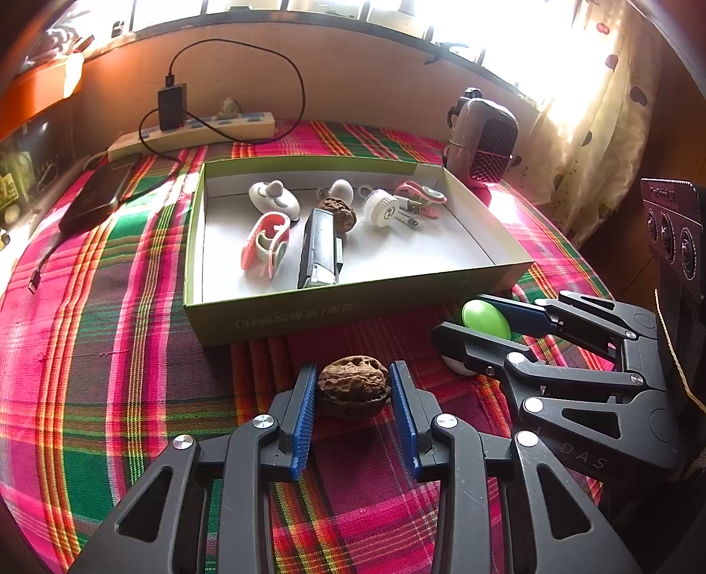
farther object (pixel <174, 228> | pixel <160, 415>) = pixel <174, 228>
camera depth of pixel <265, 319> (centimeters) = 12
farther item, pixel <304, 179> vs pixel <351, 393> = pixel <304, 179>
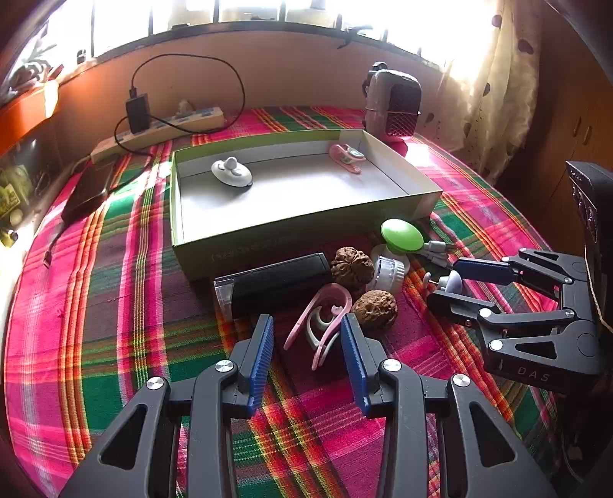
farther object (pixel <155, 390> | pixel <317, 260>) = pixel <317, 260>
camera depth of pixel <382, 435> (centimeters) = 10
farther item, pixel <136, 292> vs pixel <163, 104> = pixel <163, 104>
